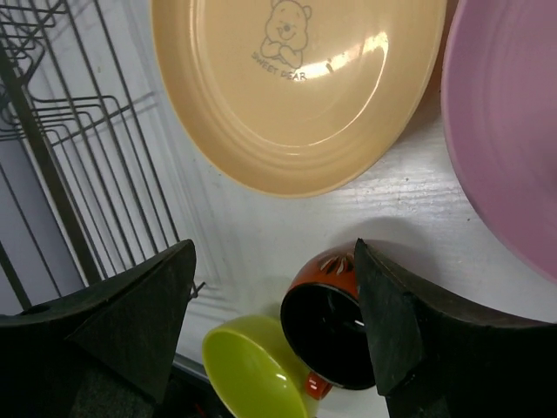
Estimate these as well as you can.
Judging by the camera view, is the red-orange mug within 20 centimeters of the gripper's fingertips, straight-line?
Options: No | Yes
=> Yes
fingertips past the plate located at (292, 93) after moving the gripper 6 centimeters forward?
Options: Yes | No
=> No
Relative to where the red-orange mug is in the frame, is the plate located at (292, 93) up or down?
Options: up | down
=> up
